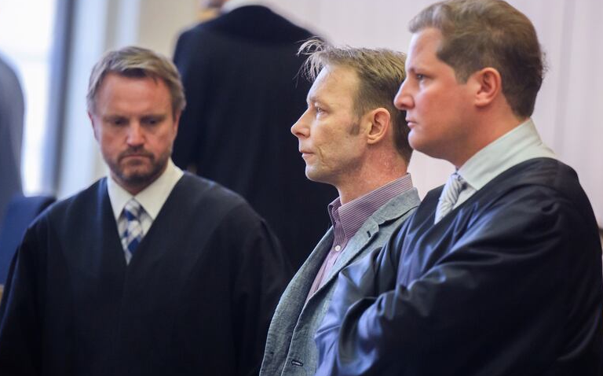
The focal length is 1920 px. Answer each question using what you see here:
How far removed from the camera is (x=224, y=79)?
5.95m

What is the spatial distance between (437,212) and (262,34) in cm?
310

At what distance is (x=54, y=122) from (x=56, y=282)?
4.11 meters

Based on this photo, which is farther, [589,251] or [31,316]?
[31,316]

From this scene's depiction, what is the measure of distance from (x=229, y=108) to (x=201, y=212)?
4.06ft

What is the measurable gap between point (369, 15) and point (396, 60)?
4.64m

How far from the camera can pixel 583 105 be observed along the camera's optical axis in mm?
8420

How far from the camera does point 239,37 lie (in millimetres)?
6039

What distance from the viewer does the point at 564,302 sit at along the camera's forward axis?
2648 millimetres

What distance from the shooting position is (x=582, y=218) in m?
2.72

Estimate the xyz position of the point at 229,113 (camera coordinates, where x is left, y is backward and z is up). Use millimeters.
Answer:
(223, -5957, 231)

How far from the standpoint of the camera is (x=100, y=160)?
8.49 m

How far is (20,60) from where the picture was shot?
29.0 ft

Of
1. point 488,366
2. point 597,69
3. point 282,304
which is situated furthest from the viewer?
point 597,69

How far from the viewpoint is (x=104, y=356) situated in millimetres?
4490

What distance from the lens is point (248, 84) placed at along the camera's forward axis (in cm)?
591

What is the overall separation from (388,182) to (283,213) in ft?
6.99

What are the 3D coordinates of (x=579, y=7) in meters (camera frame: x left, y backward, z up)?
(-1.21, -8.37, 0.79)

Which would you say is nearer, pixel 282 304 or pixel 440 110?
pixel 440 110

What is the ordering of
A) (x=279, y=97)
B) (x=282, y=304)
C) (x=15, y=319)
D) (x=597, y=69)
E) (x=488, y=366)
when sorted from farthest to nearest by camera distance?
(x=597, y=69), (x=279, y=97), (x=15, y=319), (x=282, y=304), (x=488, y=366)

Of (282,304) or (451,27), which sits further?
(282,304)

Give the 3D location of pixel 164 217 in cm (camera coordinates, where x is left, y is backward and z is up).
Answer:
(34, -473, -7)

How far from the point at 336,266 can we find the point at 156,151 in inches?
51.5
